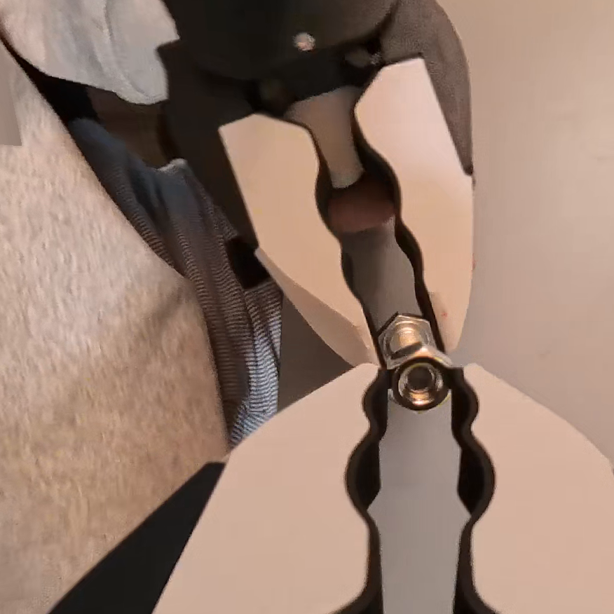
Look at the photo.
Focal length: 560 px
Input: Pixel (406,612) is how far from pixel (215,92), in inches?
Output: Estimated: 8.6 inches.
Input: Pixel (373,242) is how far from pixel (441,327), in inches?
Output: Estimated: 5.7 inches.
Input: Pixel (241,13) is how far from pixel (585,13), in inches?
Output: Estimated: 9.4 inches.
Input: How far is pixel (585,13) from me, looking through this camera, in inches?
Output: I'd say 13.3 inches.
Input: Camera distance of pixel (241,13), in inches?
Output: 8.0 inches from the camera.
